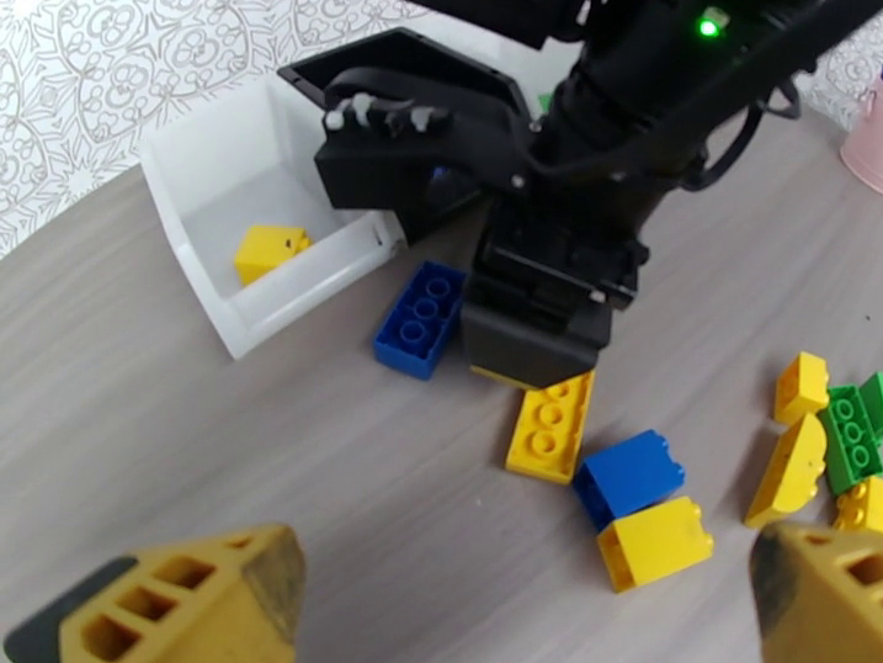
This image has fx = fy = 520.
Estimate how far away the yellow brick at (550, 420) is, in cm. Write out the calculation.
Actual size ≈ 3.3 cm
Edge pixels: (520, 413), (583, 429)
Size in pixels = sqrt((583 - 520)^2 + (429 - 413)^2) = 65 px
Distance = focal length * actual size / size in pixels = 520 * 3.3 / 65 = 26.4 cm
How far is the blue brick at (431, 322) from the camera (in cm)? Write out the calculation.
Actual size ≈ 3.5 cm
Edge pixels: (396, 304), (452, 333)
Size in pixels = sqrt((452 - 396)^2 + (333 - 304)^2) = 63 px
Distance = focal length * actual size / size in pixels = 520 * 3.5 / 63 = 28.9 cm
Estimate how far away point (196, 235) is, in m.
0.318
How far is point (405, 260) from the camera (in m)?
0.325
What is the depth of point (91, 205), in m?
0.336
